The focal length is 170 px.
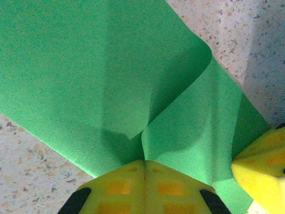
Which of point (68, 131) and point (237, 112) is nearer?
point (68, 131)

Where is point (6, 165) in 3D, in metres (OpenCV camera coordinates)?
(-0.063, 0.027, 0.079)

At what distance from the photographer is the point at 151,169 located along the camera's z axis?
0.258 ft

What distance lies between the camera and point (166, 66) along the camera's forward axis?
0.096 metres

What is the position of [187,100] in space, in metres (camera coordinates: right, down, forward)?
(0.026, -0.003, 0.100)

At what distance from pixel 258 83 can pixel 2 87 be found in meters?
0.145

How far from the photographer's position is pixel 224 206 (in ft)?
0.179

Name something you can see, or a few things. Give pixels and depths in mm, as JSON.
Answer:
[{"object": "sheet", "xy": [111, 76], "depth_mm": 88}]

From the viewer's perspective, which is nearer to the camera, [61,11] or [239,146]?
[61,11]

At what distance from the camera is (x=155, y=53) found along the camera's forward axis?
0.094 meters

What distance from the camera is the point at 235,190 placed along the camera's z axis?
4.54 inches

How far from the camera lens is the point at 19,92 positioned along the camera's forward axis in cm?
7.8

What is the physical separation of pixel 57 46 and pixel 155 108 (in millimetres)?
57

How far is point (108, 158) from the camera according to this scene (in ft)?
0.299

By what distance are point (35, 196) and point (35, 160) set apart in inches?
0.71

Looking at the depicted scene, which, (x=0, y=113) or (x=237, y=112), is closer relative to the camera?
(x=0, y=113)

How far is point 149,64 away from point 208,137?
0.184 ft

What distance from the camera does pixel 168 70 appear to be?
0.316 feet
